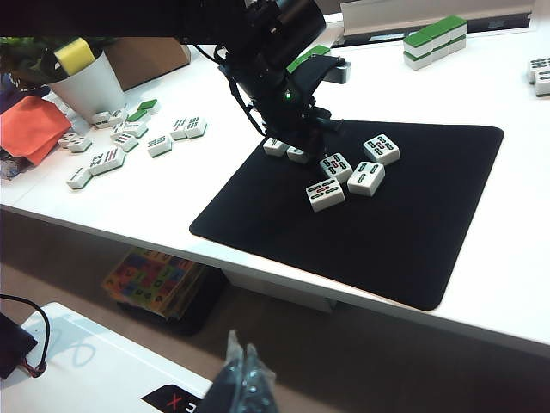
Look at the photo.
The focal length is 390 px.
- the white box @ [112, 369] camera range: 0.480 m
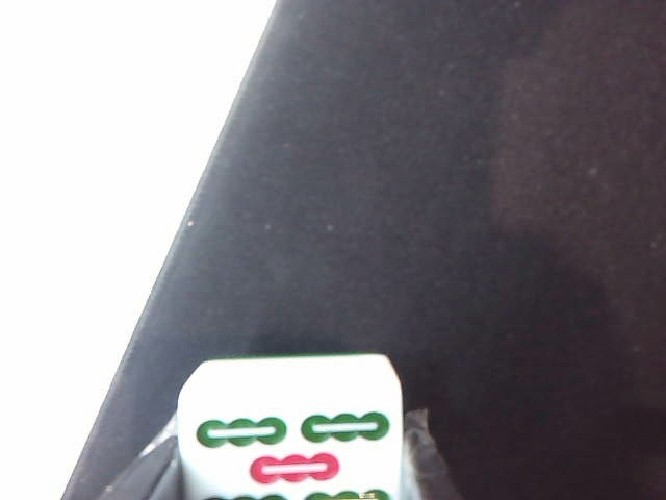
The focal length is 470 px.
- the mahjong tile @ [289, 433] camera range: 0.090 m
